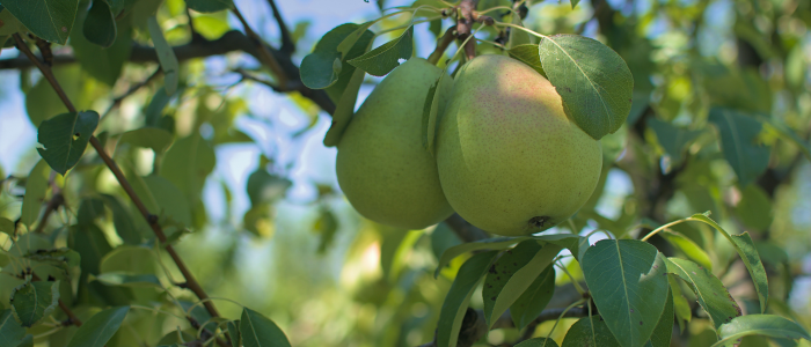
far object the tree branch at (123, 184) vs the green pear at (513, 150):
The tree branch.
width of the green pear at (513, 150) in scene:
76 millimetres.
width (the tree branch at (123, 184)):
4 millimetres.
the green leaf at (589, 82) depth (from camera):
304 millimetres.
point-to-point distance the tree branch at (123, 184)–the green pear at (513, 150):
209 millimetres.
